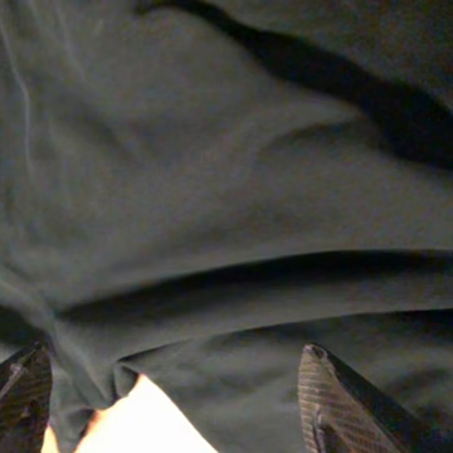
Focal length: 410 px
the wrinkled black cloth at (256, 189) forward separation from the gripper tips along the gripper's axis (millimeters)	119
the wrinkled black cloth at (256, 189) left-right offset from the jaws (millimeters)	right: 39
